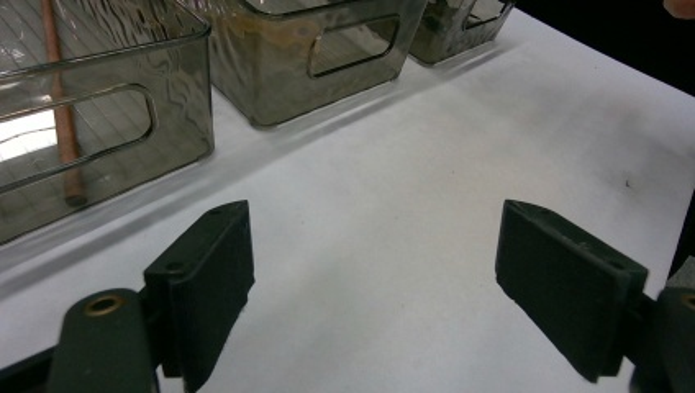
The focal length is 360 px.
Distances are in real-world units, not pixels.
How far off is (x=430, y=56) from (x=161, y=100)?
25.4 centimetres

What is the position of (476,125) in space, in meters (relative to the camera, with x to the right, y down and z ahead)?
(0.107, -0.060, 0.296)

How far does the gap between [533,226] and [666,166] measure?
0.347 meters

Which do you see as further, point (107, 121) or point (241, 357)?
point (107, 121)

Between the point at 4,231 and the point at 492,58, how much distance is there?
1.379 ft

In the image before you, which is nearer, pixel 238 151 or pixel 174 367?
pixel 174 367

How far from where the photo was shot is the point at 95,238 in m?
0.165

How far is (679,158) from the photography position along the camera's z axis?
1.114 ft

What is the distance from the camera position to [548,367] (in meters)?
0.174

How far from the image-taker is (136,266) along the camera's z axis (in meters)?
0.161

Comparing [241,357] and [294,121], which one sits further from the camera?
[294,121]

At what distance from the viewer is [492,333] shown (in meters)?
0.180

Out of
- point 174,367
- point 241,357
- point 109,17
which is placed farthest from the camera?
point 109,17

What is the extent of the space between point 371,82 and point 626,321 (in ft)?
0.822

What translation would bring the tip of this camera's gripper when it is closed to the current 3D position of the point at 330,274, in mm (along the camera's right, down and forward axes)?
(-18, 32, 67)

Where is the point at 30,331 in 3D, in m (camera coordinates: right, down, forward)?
(-0.122, 0.052, 0.137)

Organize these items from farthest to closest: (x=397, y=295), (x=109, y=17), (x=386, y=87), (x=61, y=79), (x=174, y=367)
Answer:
(x=386, y=87)
(x=109, y=17)
(x=397, y=295)
(x=61, y=79)
(x=174, y=367)

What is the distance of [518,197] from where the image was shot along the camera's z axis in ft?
0.820

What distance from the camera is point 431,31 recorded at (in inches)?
12.56

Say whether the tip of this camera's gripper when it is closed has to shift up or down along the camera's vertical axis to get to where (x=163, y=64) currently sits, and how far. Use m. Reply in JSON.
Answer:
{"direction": "up", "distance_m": 0.063}

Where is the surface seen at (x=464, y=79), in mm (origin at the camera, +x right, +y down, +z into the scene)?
(113, -114, 342)

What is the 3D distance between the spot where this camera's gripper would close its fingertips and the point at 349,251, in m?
0.082

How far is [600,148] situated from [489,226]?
0.178 m

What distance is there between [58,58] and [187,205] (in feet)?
0.467

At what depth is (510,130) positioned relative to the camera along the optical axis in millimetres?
303

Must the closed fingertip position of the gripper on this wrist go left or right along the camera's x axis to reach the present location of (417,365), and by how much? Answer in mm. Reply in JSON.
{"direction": "right", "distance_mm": 22}

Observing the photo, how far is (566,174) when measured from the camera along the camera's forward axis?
0.281m
